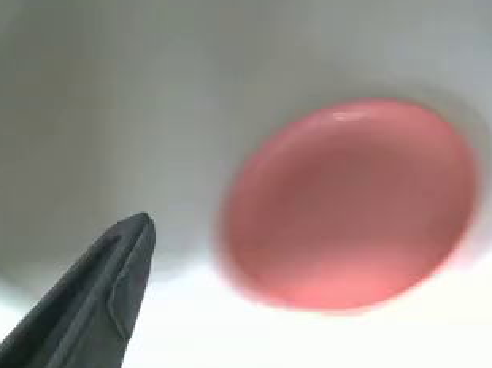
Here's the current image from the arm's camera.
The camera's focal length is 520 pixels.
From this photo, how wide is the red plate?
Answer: 165mm
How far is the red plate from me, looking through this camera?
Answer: 329mm
